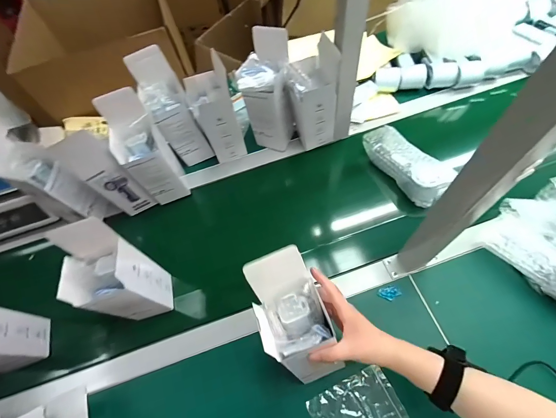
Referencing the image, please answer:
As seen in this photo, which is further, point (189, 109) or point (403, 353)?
point (189, 109)

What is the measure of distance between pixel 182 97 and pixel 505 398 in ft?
2.194

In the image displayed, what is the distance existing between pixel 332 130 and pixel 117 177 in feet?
1.486

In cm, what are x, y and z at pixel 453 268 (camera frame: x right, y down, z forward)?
(31.6, 10.6, 52.5)

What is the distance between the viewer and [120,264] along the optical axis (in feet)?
1.355

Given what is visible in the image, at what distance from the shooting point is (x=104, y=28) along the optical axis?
965mm

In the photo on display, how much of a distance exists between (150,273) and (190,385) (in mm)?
299

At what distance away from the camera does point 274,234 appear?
85.9 centimetres

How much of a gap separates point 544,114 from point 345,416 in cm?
46.5

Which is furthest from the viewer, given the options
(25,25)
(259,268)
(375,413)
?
(25,25)

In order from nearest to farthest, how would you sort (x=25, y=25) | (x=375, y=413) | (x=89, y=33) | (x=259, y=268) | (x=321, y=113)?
(x=259, y=268)
(x=375, y=413)
(x=321, y=113)
(x=25, y=25)
(x=89, y=33)

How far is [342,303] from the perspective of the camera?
0.373m

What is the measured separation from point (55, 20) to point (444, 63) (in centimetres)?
111.5

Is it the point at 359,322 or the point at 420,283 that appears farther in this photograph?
the point at 420,283

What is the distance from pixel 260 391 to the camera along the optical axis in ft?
2.272

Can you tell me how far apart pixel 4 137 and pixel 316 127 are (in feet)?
2.235

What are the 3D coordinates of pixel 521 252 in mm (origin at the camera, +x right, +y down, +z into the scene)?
(413, 73, 496)

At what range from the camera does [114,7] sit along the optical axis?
942 millimetres

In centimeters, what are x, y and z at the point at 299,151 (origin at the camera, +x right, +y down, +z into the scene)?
(5.3, -14.5, 74.1)

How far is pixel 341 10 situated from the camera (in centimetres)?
45.9

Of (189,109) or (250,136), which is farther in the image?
(250,136)

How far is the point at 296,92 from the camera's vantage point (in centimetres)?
56.1

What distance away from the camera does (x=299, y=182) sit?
0.832 metres
